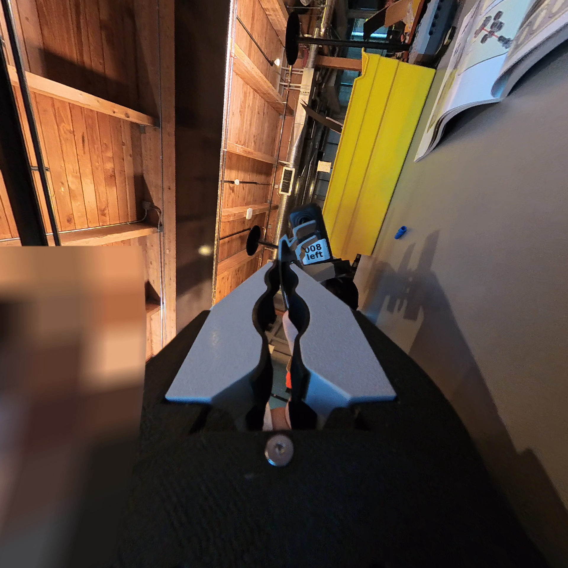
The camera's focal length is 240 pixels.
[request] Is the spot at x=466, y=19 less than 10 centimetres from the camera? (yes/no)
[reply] no
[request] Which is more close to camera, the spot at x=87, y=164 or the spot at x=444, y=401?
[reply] spot at x=444, y=401
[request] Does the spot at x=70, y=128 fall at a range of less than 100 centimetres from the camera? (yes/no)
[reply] no
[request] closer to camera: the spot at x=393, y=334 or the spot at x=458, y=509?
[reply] spot at x=458, y=509
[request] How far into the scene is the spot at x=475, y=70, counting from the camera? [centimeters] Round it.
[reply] 12
